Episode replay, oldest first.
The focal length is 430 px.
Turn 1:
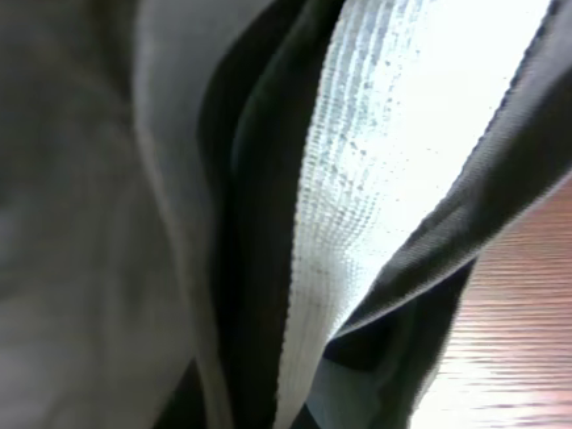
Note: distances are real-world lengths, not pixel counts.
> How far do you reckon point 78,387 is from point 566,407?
Straight-line distance, point 78,387 to point 566,407: 21.3 cm.
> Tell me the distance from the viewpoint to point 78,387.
Looking through the camera, point 78,387 is about 17.3 cm away.
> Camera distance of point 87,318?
The distance from the camera to point 87,318 comes out to 17.2 cm.
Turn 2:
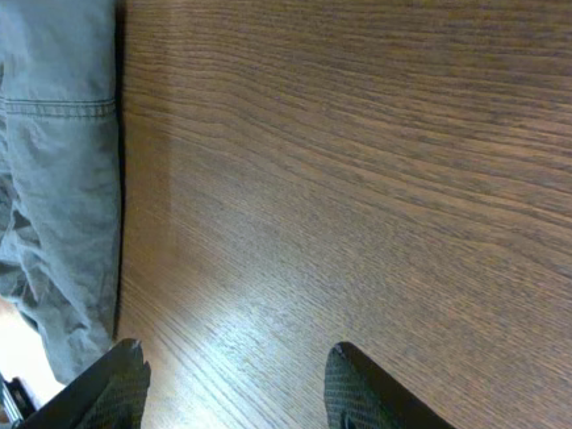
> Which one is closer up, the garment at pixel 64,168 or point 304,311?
From the camera's viewpoint, the closer of the garment at pixel 64,168 and point 304,311 is point 304,311.
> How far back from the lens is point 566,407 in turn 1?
The distance from the camera to point 566,407 in turn 1 comes out to 20.4 cm.
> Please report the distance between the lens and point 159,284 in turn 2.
The camera sees point 159,284 in turn 2 at a depth of 31.1 cm.
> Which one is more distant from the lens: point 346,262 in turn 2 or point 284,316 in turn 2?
As for point 346,262 in turn 2 and point 284,316 in turn 2, the farther away is point 284,316 in turn 2.
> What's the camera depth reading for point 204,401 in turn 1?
The distance from the camera to point 204,401 in turn 1 comes out to 6.4 cm.
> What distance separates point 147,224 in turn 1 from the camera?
Looking through the camera, point 147,224 in turn 1 is about 16.7 cm away.
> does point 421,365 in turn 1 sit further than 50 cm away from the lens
no
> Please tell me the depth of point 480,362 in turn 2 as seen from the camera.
The depth of point 480,362 in turn 2 is 16.9 cm.
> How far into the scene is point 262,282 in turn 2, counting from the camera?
Along the camera's viewing axis, point 262,282 in turn 2 is 23.9 cm out.
